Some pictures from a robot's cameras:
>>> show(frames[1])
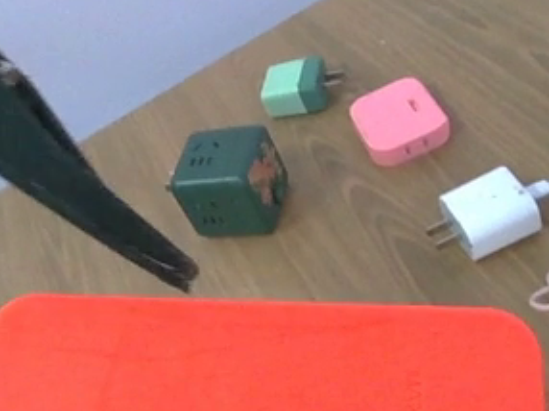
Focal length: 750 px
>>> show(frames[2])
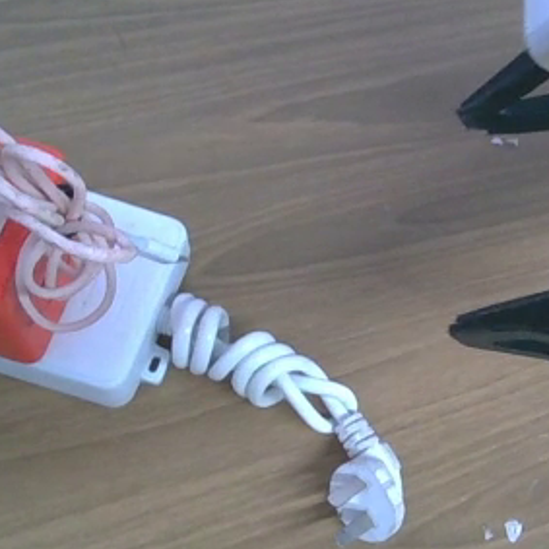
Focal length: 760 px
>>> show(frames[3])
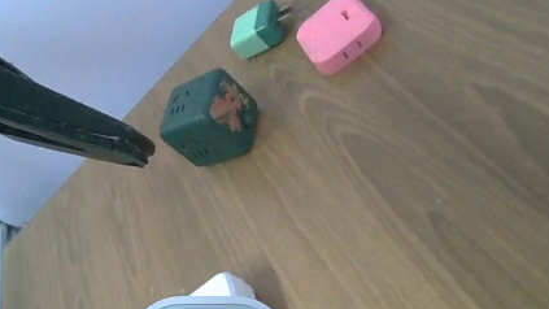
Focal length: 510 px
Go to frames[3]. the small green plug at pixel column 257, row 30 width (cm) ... 5.0
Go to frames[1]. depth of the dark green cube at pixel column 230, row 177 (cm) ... 47.4
